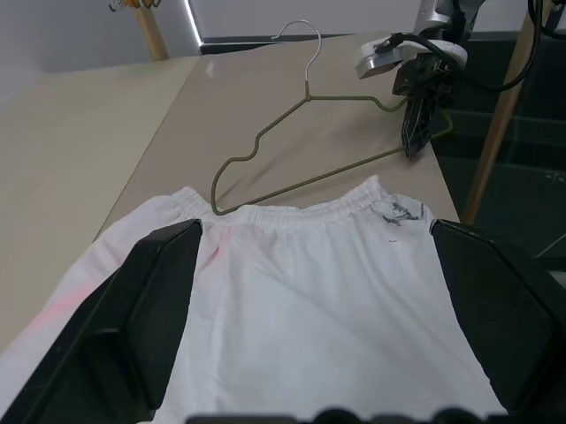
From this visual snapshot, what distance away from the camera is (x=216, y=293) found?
291 millimetres

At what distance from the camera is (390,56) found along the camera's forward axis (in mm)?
370

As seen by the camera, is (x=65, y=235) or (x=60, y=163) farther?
(x=60, y=163)

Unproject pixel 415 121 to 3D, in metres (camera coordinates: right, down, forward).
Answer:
(0.143, -0.099, 0.369)

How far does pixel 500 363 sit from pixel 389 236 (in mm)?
241

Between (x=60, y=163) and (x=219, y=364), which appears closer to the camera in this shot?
(x=219, y=364)

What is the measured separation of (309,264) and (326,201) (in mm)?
85

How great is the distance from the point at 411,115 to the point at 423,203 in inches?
3.87

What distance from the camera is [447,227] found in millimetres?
97

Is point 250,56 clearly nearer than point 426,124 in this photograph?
No

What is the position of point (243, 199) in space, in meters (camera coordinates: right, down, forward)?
(-0.040, -0.017, 0.390)

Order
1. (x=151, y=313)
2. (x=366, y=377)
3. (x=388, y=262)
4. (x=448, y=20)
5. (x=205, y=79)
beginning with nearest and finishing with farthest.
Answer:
(x=151, y=313) → (x=366, y=377) → (x=388, y=262) → (x=448, y=20) → (x=205, y=79)

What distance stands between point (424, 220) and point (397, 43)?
186 mm

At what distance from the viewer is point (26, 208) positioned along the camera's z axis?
44.2cm

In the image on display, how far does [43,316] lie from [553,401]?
37.0 cm

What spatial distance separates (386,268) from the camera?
0.954 feet

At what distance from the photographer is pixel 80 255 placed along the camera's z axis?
1.209 feet

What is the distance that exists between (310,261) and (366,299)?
0.059m

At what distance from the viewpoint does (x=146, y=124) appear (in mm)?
552

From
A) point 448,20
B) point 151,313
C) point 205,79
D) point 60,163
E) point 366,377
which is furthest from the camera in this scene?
point 205,79

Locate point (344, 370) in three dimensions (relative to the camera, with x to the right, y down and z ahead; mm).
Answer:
(44, 105, 236)

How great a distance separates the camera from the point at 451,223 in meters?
0.097

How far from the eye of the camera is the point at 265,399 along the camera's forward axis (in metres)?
0.229
